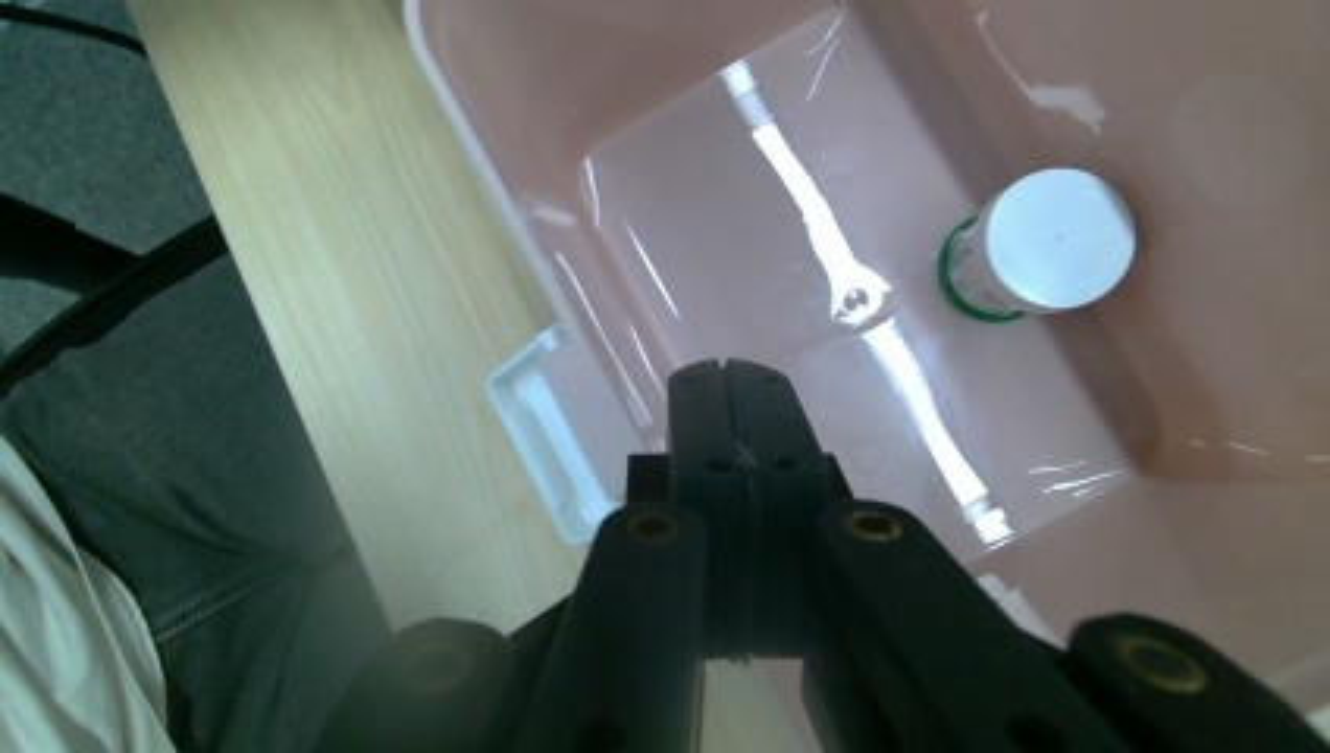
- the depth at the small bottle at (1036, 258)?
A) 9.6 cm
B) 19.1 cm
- B
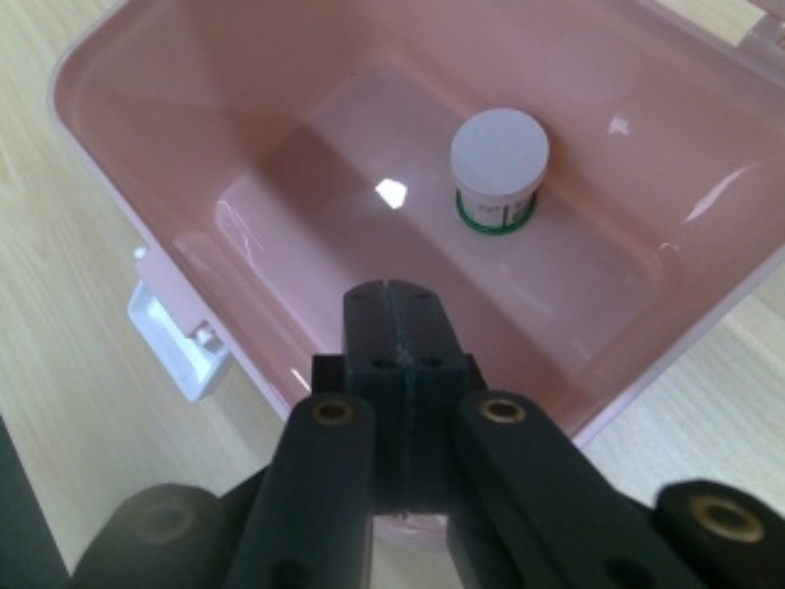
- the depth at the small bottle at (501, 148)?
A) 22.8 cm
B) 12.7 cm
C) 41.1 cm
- A
